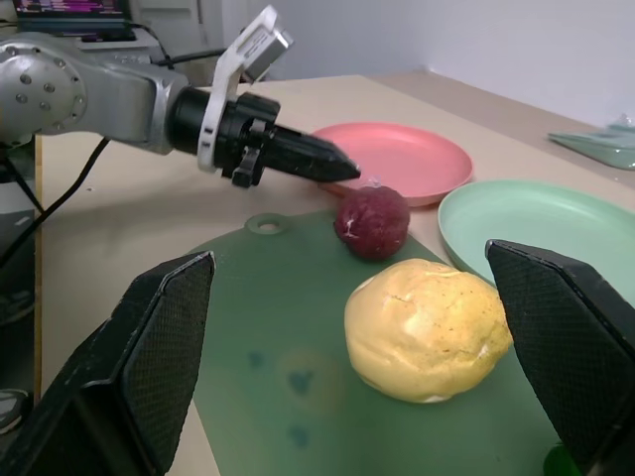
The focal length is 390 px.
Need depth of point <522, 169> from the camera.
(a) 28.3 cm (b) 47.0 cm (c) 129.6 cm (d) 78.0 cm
b
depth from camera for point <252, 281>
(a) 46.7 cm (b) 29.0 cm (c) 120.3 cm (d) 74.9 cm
b
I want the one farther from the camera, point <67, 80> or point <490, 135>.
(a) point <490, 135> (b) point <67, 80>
a
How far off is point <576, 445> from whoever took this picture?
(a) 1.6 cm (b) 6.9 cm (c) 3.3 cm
b
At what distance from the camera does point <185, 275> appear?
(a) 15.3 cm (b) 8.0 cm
b
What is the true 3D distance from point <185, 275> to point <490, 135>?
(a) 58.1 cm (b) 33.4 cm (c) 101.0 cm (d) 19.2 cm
a
